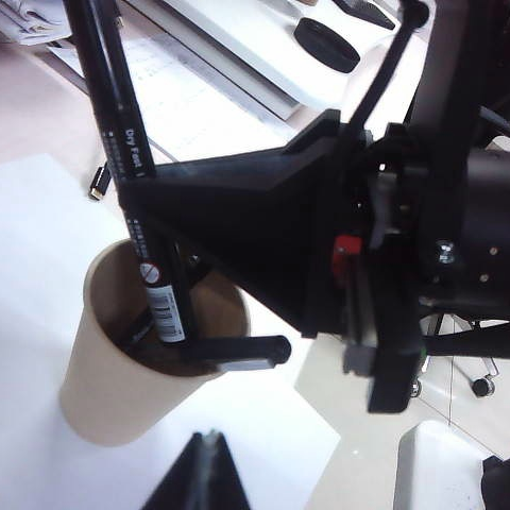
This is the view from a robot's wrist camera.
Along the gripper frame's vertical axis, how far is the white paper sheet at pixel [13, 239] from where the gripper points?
Down 0.057 m.
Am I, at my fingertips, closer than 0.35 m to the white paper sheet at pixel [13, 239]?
Yes.
